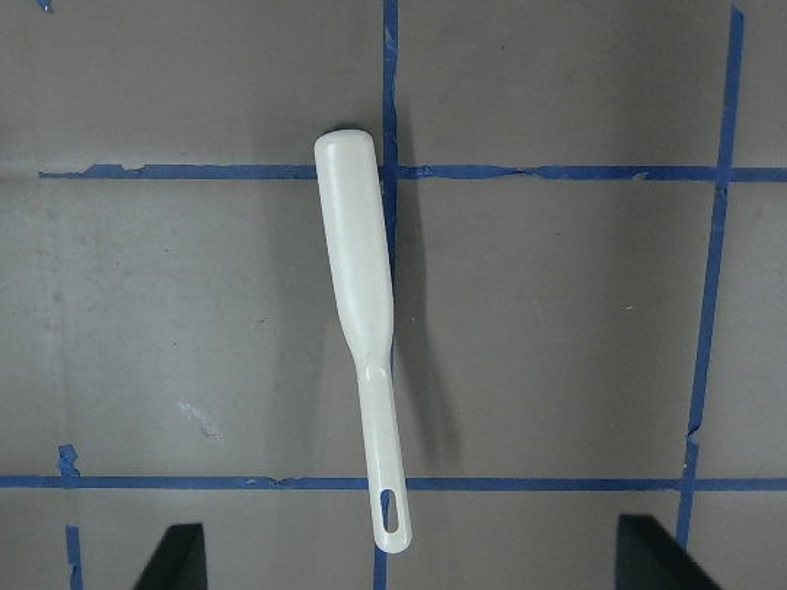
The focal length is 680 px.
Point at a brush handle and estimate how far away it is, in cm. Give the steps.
Position in the image: (344, 153)
Endpoints: (342, 132), (396, 551)
Apparent span = sqrt((396 - 342)^2 + (551 - 132)^2) = 422 px
Physical span: about 28.2 cm
Depth = focal length * physical span / apparent span = 680 * 28.2 / 422 = 45.4 cm
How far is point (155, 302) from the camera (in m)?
0.500
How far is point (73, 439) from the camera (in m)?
0.520
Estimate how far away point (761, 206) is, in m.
0.485
